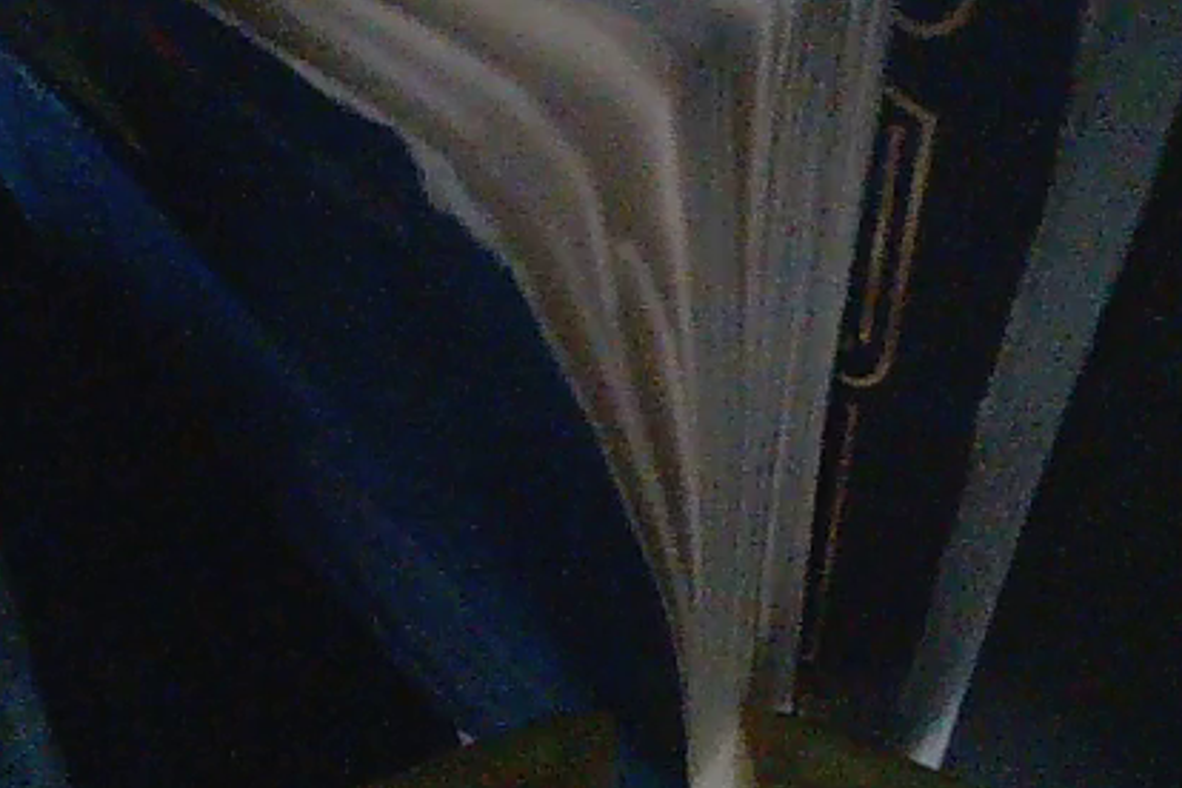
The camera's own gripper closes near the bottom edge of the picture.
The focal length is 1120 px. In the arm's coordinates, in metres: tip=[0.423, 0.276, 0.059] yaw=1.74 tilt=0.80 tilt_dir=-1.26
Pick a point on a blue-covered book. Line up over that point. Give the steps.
Blue-covered book: at (618, 221)
Where the gripper would land: (700, 744)
Error right in the picture ≈ -0.008 m
Error up in the picture ≈ 0.047 m
Picture right, in the arm's axes = (cos(yaw), sin(yaw)) = (cos(1.74), sin(1.74)) = (-0.168, 0.986)
Picture up, in the arm's axes = (-sin(yaw), cos(yaw)) = (-0.986, -0.168)
Move = error right × picture right + error up × picture up = -0.008 × (-0.168, 0.986) + 0.047 × (-0.986, -0.168) = (-0.045, -0.016) m
Goal = tip + move = (0.423, 0.276) + (-0.045, -0.016) = (0.378, 0.260) m
Length of the move = √((-0.045)² + (-0.016)²) = 0.048 m
Lined up before the move (within 0.02 m)? 0.048 ≥ 0.02, so no
